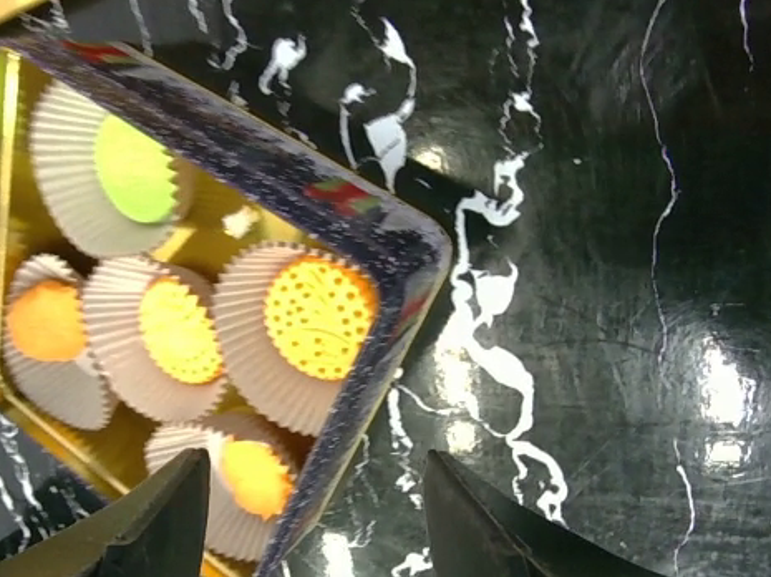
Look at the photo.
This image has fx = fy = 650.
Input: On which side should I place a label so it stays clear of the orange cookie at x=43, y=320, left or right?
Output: right
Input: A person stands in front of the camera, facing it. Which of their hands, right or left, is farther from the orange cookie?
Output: left
